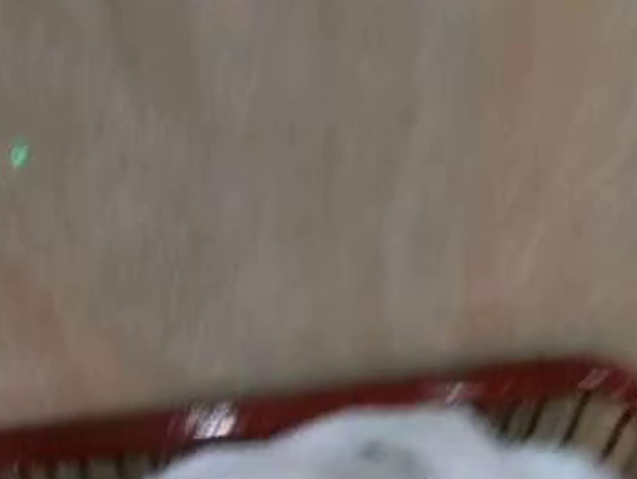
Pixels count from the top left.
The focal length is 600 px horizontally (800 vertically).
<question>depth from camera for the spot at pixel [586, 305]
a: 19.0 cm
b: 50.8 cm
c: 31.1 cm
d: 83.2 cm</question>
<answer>c</answer>
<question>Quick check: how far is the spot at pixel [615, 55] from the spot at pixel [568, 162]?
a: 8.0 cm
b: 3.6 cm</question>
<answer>b</answer>
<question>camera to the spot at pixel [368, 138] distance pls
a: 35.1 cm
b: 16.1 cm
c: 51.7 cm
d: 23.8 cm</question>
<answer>d</answer>
